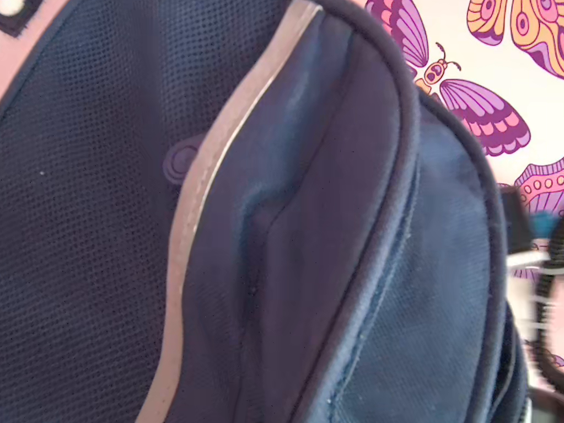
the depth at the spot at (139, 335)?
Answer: 128 millimeters
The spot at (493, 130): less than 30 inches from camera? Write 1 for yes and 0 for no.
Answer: 1
